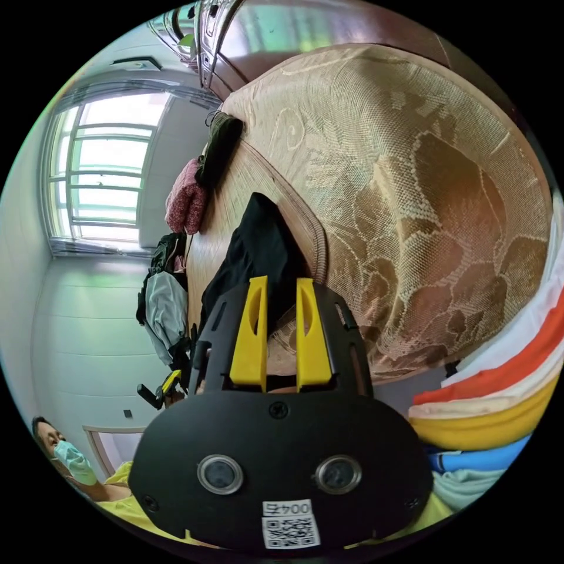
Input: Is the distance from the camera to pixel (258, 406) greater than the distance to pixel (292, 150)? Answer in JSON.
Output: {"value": false}
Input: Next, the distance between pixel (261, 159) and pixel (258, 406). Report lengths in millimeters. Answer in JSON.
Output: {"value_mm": 443}
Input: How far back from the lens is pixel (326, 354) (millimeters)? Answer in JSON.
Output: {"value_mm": 69}
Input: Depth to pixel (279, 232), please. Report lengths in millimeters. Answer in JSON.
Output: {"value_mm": 219}
